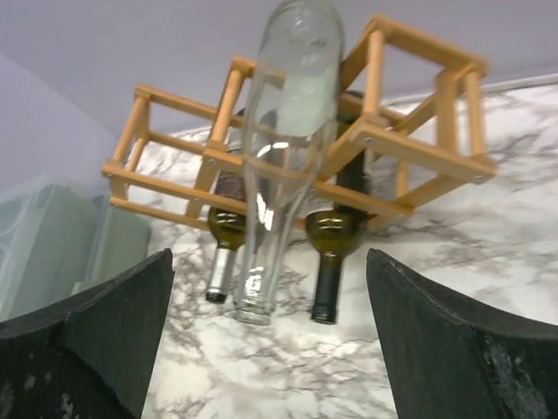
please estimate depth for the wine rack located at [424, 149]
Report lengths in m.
0.272 meters.
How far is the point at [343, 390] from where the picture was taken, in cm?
About 41.5 centimeters.
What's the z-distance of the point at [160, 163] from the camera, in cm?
Depth: 77.3 centimeters.
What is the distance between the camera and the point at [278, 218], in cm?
It's 27.9 centimeters away.
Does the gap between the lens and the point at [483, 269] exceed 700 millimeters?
no
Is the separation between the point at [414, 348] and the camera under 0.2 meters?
yes
